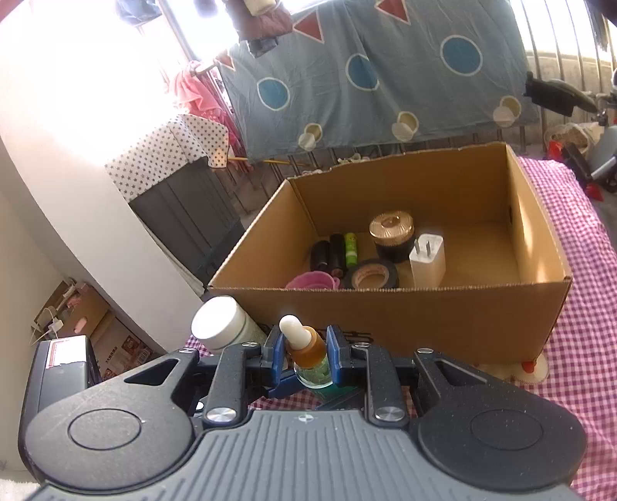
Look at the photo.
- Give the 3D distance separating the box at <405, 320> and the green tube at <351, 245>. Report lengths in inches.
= 7.6
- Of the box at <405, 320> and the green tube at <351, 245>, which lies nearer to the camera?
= box
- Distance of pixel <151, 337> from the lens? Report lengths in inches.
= 36.3
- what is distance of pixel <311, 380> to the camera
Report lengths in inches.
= 5.3
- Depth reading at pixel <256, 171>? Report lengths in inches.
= 69.1
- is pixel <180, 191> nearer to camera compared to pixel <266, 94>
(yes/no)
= Yes
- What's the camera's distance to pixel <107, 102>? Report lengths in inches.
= 49.9
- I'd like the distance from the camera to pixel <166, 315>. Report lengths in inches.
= 38.9
